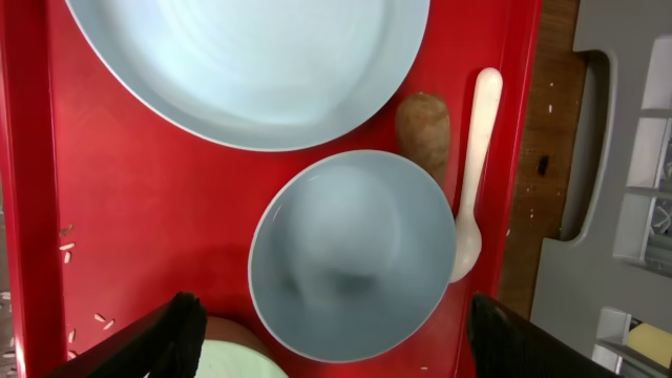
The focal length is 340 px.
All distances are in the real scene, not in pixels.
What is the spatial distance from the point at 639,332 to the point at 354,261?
0.202 metres

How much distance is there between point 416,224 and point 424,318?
0.184 ft

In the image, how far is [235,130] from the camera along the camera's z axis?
0.190 meters

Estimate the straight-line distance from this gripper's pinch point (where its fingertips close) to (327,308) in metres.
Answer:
0.135

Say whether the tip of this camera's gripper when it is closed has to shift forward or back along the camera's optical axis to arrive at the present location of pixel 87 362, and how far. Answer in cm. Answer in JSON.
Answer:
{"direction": "back", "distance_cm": 3.7}

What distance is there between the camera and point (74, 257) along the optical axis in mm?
186

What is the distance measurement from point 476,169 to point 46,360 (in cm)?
28.6

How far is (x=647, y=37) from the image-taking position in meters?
0.224

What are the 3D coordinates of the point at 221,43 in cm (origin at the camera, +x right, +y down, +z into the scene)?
(-6.3, -8.1, 18.7)

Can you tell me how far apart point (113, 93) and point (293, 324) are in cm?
16.0

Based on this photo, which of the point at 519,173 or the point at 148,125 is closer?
the point at 148,125

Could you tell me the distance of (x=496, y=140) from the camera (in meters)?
0.250

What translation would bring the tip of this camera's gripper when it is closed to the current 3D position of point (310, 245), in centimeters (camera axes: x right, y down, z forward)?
(-1.6, 0.1, 12.4)

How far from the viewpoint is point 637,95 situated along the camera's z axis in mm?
228

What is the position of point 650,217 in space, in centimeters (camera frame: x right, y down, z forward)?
(21.0, 1.8, 22.5)

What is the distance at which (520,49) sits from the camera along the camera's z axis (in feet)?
0.785

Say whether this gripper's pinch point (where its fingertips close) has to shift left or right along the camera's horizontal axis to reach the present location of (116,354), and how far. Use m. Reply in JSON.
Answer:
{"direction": "left", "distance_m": 0.039}

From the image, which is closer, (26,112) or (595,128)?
(26,112)

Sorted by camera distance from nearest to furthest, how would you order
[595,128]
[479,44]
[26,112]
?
[26,112] → [479,44] → [595,128]

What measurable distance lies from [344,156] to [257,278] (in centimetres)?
7.8

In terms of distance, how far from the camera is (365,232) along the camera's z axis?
229mm

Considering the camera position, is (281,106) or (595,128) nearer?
(281,106)

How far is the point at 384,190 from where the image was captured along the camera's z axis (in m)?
0.217

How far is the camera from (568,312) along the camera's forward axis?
26.7 centimetres

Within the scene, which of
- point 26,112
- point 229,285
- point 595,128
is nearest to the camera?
point 26,112

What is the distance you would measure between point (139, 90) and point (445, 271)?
19.2cm

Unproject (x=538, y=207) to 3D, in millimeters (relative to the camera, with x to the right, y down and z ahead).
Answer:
(168, 13, 281)
